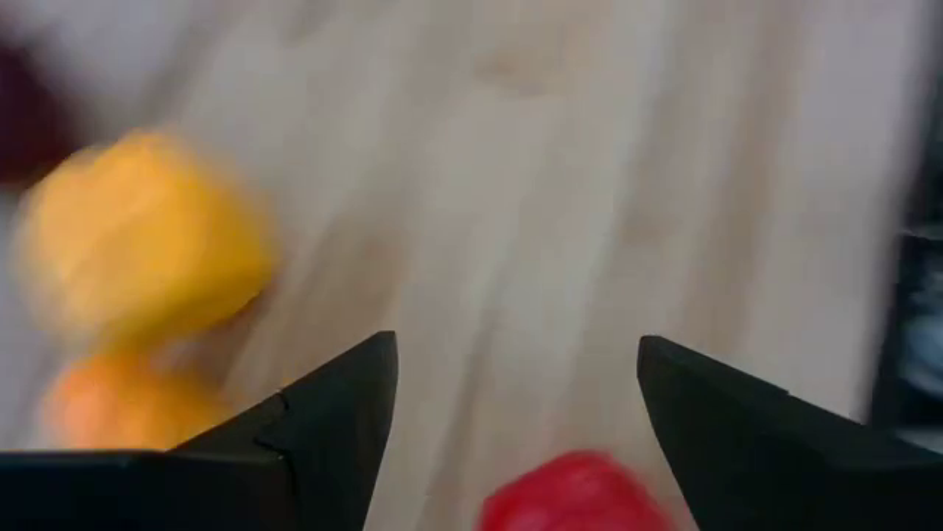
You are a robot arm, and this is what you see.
- If the yellow fruit at column 145, row 250 slid into the red fruit at column 581, row 494, which way would the red fruit at column 581, row 494 get knocked from the camera's view, right or left?
- Right
- With columns numbered from the right edge, is the column shift that would bring the yellow fruit at column 145, row 250 to the centre negative or positive?
- Negative
